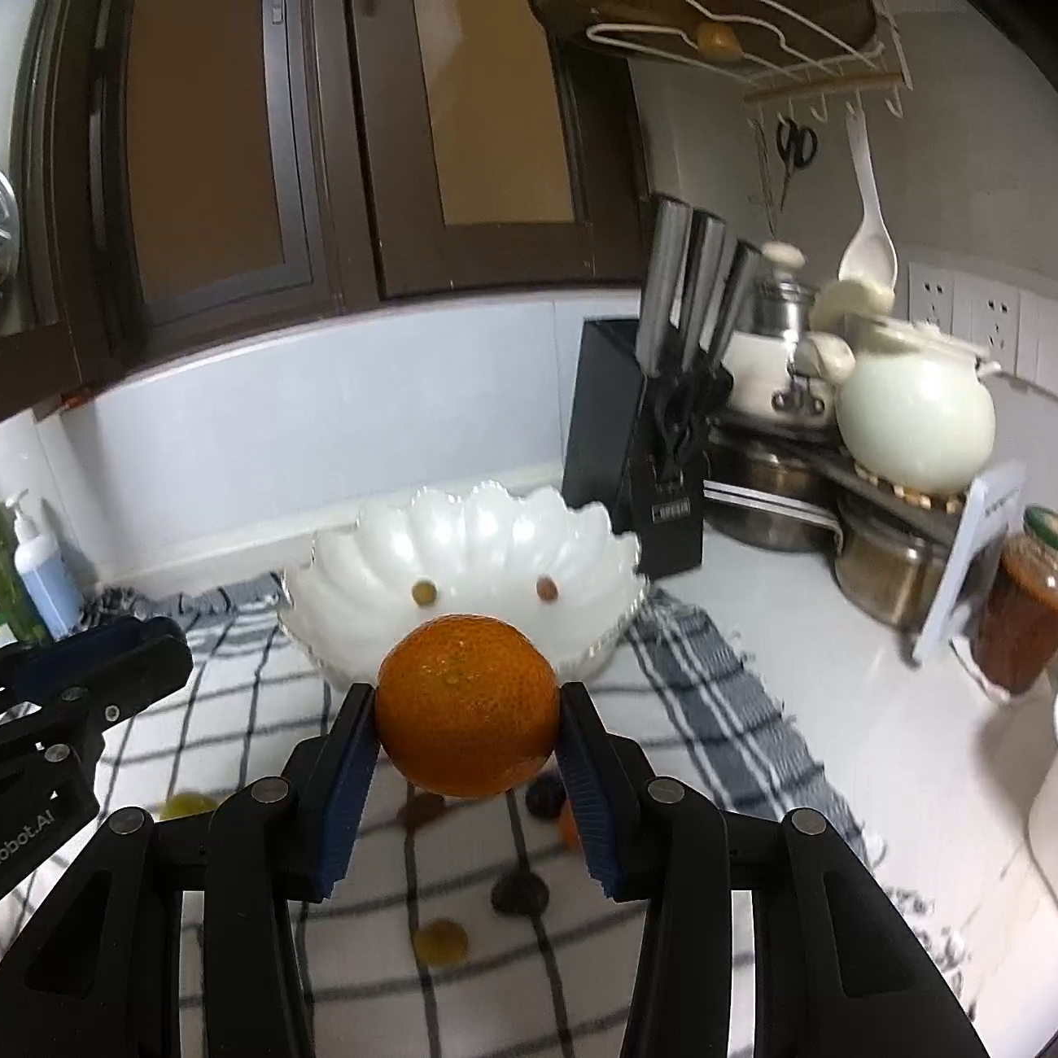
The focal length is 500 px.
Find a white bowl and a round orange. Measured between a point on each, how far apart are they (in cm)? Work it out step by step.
White bowl: pixel (468, 538), depth ≈ 49.1 cm
Round orange: pixel (468, 705), depth ≈ 10.2 cm
Difference in the image plane ≈ 5.2 cm
Depth difference = 49.1 - 10.2 = 38.9 cm
Straight-line distance = sqrt(difference in the image plane^2 + depth difference^2) = sqrt(5.2^2 + 38.9^2) = 39.2 cm
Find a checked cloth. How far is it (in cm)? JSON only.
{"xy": [712, 684], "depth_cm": 32.6}
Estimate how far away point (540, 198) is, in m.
0.49
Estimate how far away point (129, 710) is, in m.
0.12
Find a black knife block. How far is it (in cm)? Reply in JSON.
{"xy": [631, 440], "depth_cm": 38.0}
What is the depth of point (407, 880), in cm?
23.3
